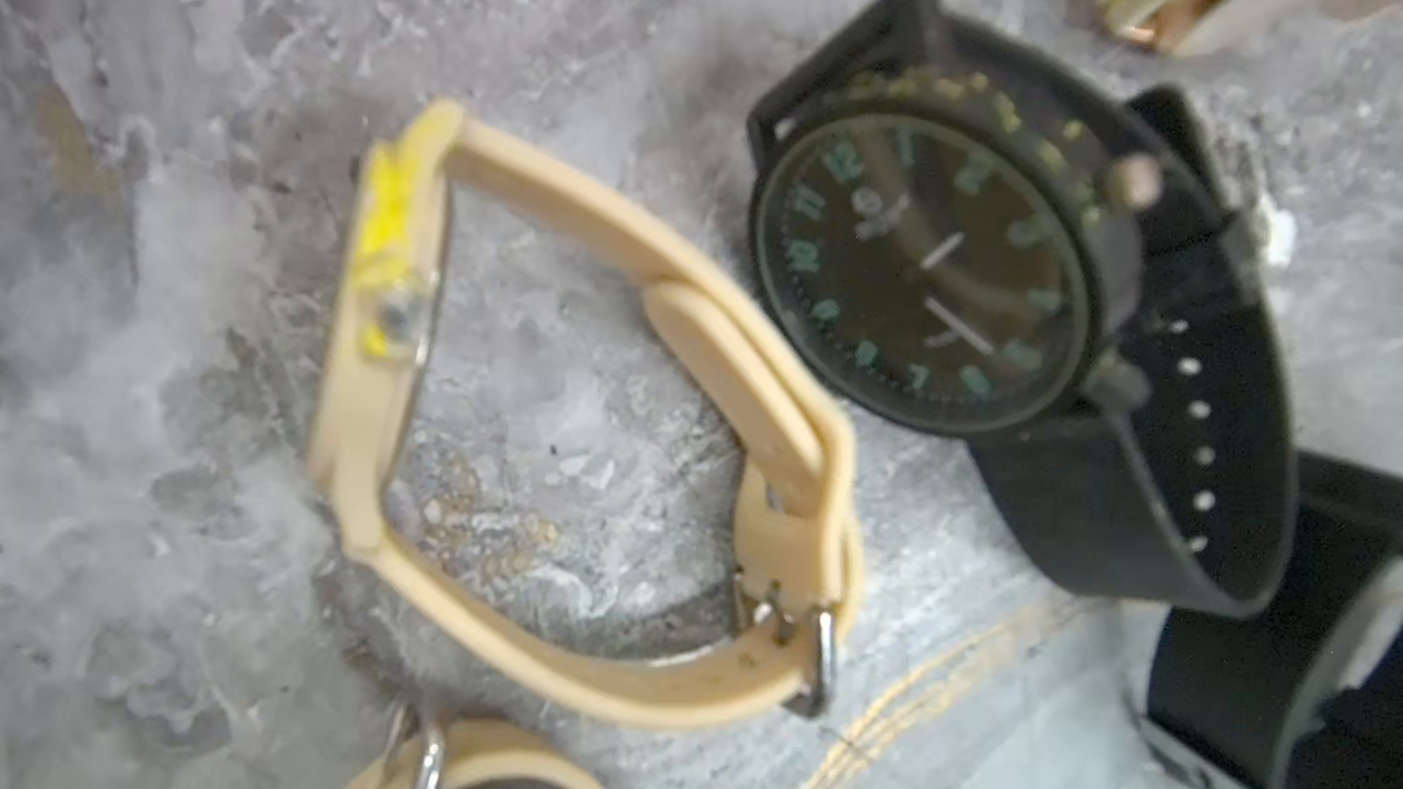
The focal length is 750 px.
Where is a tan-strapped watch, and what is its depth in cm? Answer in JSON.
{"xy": [798, 538], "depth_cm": 8.8}
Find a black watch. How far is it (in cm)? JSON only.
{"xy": [1006, 256], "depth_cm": 7.1}
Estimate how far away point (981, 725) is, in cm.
11.3
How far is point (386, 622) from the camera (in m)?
0.091
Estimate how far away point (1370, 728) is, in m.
0.121
